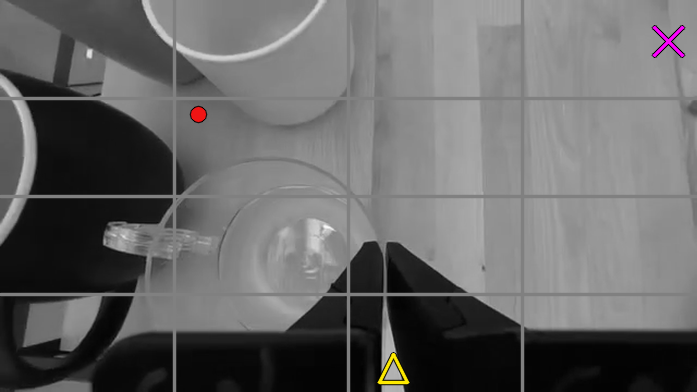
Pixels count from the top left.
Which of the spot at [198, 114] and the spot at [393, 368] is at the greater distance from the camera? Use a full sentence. Between the spot at [198, 114] and the spot at [393, 368], the greater distance from the camera belongs to the spot at [393, 368].
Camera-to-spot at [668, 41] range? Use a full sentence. The range from the camera to the spot at [668, 41] is 0.353 meters.
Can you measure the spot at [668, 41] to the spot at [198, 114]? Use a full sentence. As the crow flies, the spot at [668, 41] to the spot at [198, 114] is 0.450 meters.
